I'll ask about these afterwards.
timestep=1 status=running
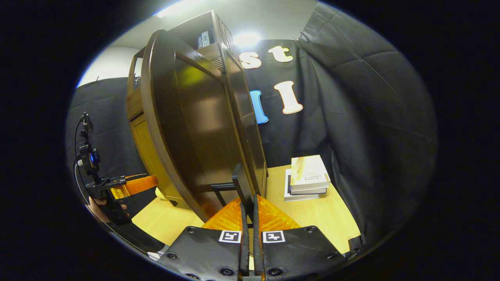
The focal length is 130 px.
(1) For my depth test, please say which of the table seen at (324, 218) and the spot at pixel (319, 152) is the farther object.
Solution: the spot at pixel (319, 152)
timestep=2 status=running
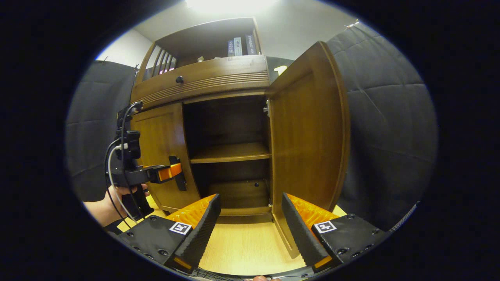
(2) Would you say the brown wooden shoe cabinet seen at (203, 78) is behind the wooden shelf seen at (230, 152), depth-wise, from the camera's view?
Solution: no
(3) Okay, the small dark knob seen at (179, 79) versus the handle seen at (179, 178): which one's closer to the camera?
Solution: the small dark knob
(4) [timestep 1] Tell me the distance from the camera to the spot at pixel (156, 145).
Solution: approximately 0.092 metres
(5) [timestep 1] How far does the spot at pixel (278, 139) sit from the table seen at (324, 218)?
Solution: approximately 0.783 metres
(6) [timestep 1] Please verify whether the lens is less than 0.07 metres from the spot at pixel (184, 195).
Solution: no
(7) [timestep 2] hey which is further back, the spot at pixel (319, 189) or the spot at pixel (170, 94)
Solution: the spot at pixel (170, 94)
